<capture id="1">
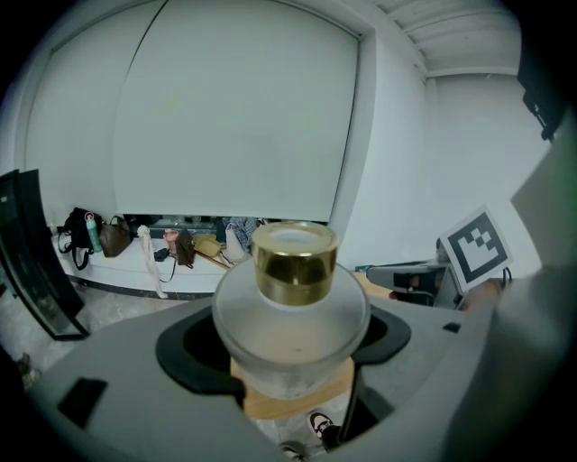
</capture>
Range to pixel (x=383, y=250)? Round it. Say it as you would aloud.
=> One hundred thirty-six centimetres
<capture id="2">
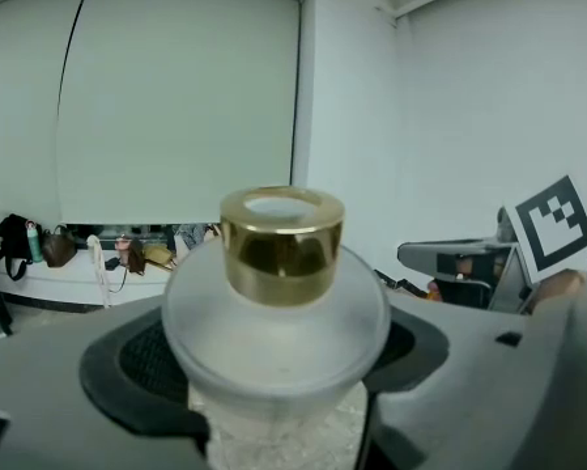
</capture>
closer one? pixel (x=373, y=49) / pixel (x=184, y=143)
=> Pixel (x=184, y=143)
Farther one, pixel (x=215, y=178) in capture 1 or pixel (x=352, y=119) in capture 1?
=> Pixel (x=352, y=119) in capture 1
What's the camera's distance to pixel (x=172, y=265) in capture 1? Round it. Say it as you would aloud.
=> Seventy centimetres
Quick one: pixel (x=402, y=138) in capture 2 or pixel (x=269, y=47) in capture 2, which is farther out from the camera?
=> Pixel (x=402, y=138) in capture 2
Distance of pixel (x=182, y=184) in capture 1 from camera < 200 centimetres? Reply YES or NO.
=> YES
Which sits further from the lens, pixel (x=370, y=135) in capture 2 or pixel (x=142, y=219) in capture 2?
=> Pixel (x=370, y=135) in capture 2
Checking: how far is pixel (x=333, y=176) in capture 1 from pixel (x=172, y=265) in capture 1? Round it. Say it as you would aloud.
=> One hundred thirty-five centimetres
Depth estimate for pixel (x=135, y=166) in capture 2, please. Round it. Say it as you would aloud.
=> Ninety-nine centimetres
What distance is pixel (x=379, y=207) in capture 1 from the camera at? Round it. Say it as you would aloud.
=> One hundred seven centimetres
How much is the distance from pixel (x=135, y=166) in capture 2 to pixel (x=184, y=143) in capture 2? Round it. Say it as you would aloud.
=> Thirty-seven centimetres
